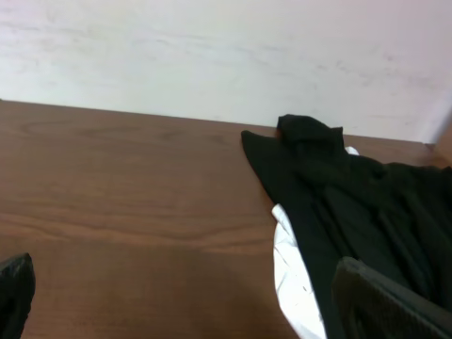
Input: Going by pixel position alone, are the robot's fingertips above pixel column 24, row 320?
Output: Yes.
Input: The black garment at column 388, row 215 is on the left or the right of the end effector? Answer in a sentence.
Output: Horizontally, the black garment is offset from the gripper to the right.
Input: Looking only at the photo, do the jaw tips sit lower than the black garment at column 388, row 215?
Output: Yes.
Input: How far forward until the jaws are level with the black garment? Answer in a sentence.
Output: The remaining forward travel before the fingers are even with the black garment is 220 mm.
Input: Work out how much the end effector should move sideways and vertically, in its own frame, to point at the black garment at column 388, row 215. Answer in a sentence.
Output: The sideways and vertical offset from the gripper's axis to the black garment at column 388, row 215 is 230 mm right and 120 mm down.
